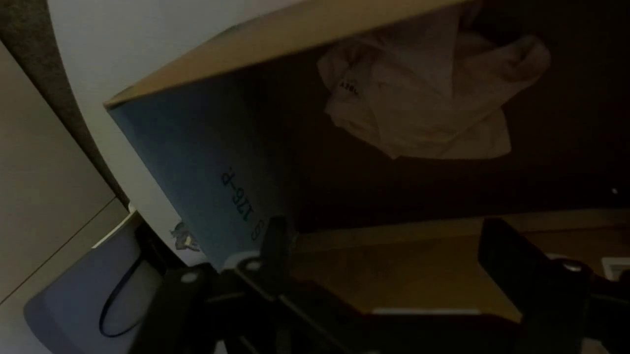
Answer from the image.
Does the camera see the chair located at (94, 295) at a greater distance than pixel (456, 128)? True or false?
true
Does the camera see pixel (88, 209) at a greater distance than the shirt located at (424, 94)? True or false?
true
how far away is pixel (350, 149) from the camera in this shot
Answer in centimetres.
53.9
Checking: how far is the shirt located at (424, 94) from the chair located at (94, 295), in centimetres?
96.1
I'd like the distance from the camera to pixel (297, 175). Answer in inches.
23.3
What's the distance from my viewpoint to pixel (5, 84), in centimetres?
157.1
